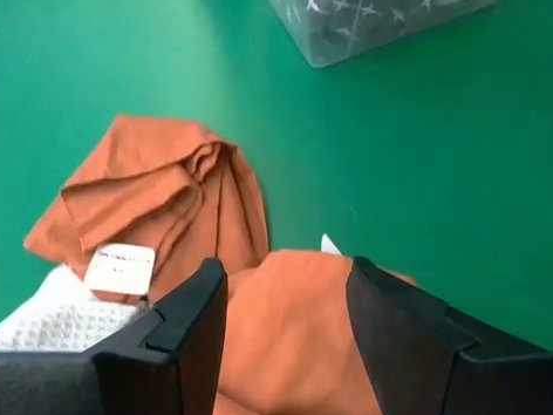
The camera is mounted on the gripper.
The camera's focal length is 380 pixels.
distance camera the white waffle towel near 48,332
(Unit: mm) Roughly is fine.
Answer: 259
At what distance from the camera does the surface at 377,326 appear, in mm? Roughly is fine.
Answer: 86
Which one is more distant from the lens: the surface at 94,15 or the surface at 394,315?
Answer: surface at 94,15
